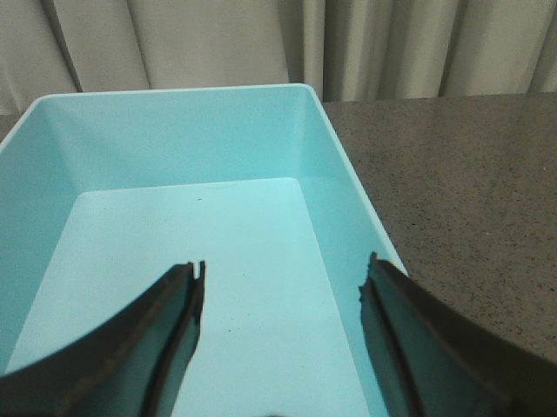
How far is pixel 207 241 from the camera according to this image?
367mm

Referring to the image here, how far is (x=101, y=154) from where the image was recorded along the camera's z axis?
40.3cm

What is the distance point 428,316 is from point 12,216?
0.305m

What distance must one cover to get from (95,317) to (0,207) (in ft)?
0.321

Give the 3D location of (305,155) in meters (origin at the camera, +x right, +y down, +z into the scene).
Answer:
(0.025, -0.032, 0.404)

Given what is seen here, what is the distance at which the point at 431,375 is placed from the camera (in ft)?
0.259

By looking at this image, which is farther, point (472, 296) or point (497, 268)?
point (497, 268)

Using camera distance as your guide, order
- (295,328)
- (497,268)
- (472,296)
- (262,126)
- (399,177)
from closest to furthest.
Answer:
(295,328) < (472,296) < (497,268) < (262,126) < (399,177)

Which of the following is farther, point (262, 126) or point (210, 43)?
point (210, 43)

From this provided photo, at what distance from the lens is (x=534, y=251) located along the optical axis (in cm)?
36.6

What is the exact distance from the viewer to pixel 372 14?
1.796 ft

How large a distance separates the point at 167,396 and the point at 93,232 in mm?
315

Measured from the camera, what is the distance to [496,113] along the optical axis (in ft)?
1.930

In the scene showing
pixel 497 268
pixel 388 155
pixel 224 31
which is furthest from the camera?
pixel 224 31

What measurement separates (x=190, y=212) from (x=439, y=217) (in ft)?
0.768

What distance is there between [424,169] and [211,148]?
0.764 ft

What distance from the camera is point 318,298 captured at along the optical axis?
31.9cm

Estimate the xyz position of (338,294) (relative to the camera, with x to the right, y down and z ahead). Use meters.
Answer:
(0.043, 0.076, 0.308)

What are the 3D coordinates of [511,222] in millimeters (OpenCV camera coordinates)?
(214, 31, 397)

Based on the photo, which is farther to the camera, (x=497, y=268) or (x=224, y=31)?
(x=224, y=31)

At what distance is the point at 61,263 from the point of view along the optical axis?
346 mm

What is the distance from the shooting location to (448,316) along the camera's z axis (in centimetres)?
8.3

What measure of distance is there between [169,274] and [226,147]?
1.044ft
